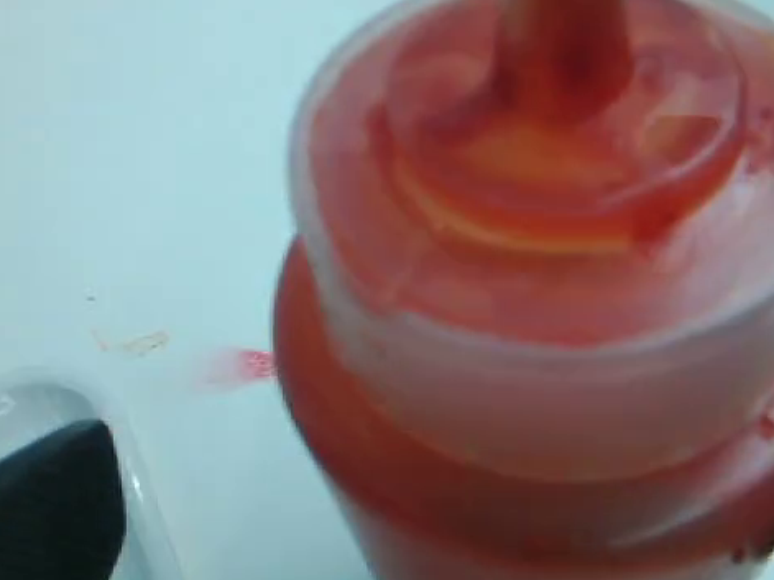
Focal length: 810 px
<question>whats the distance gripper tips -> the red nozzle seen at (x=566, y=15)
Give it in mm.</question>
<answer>about 77 millimeters</answer>
